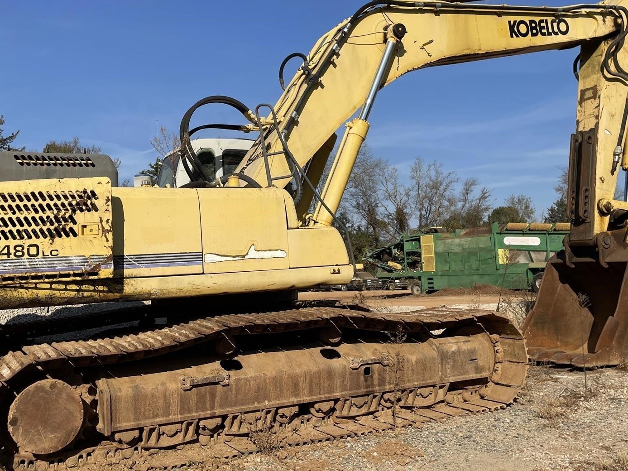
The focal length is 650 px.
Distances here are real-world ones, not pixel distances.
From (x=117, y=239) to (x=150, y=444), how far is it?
166 centimetres

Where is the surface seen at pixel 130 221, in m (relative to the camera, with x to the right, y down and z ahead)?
(-1.48, -0.11, 5.20)

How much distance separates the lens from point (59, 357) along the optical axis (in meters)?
4.73

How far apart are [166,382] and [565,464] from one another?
3079mm

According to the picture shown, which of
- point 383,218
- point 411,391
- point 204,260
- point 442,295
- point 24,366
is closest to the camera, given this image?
point 24,366

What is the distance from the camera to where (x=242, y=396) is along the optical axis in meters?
5.53

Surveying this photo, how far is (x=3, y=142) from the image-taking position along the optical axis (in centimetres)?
2937

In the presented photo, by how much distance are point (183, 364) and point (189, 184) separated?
1.78 m

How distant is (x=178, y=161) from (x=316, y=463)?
3877 millimetres

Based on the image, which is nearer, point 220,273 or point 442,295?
point 220,273

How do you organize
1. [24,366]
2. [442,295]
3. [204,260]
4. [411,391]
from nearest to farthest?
[24,366] < [204,260] < [411,391] < [442,295]

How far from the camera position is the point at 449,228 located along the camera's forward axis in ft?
119

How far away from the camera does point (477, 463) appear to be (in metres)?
4.92

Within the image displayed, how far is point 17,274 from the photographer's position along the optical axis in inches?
187

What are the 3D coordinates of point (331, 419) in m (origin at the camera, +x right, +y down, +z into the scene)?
(0.16, 1.68, 6.02)

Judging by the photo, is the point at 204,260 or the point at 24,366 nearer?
the point at 24,366

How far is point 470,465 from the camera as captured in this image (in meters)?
4.87

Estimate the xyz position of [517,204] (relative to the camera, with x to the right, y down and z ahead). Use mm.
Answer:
(16528, -2538, 53742)

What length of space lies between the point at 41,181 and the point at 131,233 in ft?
2.57

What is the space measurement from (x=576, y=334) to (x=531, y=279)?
13.6 metres

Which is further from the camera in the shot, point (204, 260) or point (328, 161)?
point (328, 161)

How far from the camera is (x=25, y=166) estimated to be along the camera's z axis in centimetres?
536

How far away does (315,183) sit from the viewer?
7.13 metres
